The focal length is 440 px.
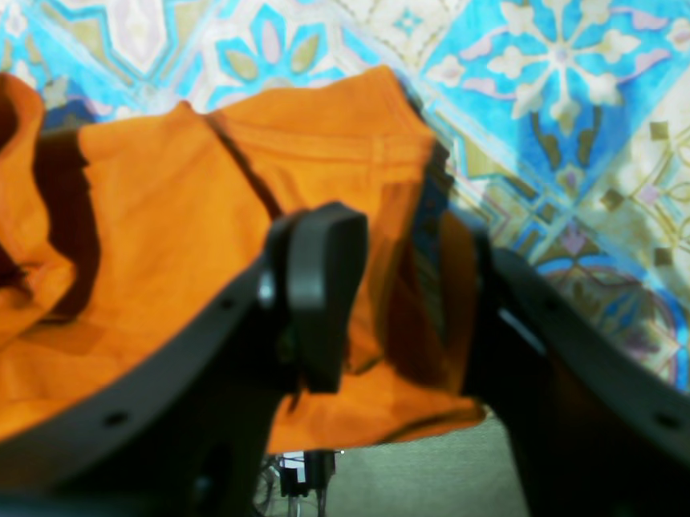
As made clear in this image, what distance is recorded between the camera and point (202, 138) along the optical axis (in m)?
0.185

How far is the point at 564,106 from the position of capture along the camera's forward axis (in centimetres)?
17.8

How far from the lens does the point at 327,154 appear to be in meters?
0.177

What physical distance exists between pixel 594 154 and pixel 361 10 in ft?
0.384

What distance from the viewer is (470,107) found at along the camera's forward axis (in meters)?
0.186

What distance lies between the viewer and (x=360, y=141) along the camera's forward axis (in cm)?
17.6

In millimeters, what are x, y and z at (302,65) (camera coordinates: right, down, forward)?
(-18, -85, 198)

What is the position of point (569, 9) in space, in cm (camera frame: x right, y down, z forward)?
(9.3, -10.3, 17.5)

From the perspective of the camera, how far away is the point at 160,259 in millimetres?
202

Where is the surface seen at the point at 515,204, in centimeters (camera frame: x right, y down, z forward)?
(7.4, -2.3, 18.6)

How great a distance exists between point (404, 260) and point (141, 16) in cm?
16.5

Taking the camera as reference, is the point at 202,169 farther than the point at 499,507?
No

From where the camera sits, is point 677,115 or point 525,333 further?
point 677,115

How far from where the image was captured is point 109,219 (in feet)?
0.671

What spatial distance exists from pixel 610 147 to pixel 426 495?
3.382ft

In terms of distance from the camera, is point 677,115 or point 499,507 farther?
point 499,507

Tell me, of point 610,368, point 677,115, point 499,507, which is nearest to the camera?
point 610,368

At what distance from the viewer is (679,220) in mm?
172

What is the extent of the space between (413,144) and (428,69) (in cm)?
4.4

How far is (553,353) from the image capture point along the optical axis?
6.9 cm

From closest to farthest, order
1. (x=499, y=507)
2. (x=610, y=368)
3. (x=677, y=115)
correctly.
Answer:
(x=610, y=368)
(x=677, y=115)
(x=499, y=507)

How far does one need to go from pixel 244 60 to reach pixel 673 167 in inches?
7.51
